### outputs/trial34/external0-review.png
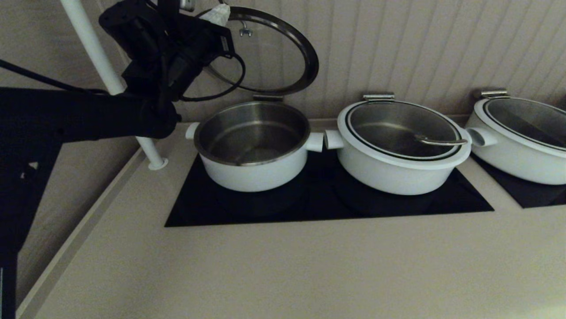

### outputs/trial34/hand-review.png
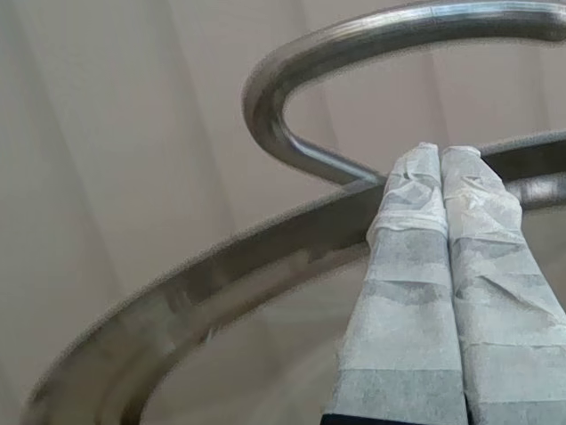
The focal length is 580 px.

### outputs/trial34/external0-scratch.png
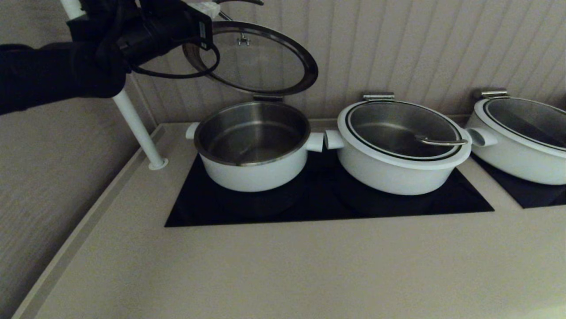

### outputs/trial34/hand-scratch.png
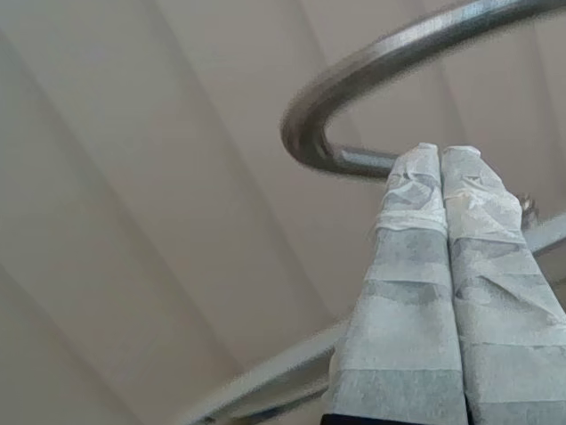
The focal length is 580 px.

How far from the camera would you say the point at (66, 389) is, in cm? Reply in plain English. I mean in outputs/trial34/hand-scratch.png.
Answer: It's roughly 38.8 centimeters from the lens.
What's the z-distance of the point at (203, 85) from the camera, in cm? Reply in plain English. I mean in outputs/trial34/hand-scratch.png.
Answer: It's 32.5 centimeters away.
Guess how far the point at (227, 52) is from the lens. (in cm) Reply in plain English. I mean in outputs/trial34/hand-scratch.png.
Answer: 32.1 centimeters from the camera.
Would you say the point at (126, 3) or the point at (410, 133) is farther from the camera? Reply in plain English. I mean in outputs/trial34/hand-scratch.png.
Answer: I think the point at (410, 133).
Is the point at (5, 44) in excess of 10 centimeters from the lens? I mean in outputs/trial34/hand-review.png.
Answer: yes
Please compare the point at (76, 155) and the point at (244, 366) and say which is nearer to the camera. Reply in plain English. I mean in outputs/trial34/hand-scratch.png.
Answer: The point at (76, 155) sits closer.
